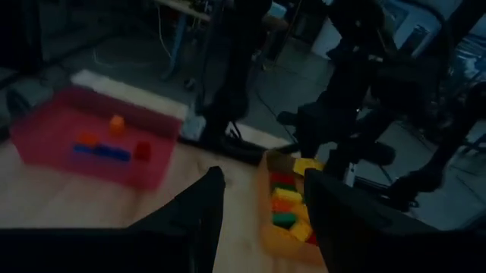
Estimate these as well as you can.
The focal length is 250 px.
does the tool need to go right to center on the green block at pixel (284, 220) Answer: Yes
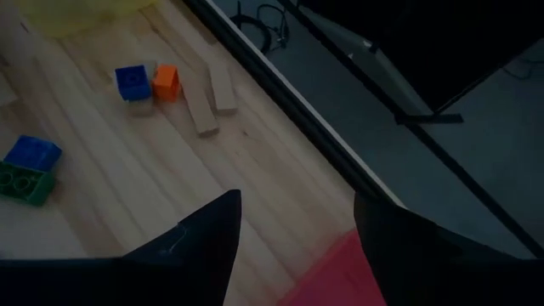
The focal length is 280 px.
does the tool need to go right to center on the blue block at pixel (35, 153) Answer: No
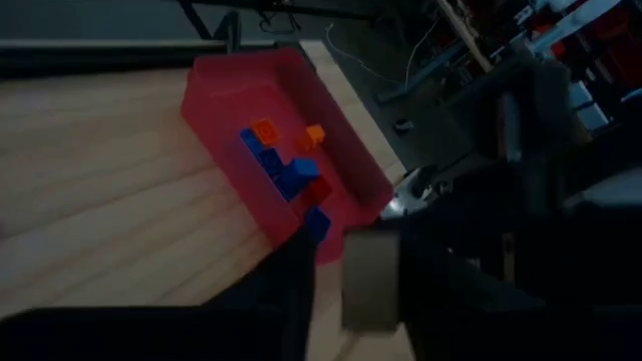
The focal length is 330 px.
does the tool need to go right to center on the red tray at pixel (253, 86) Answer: No
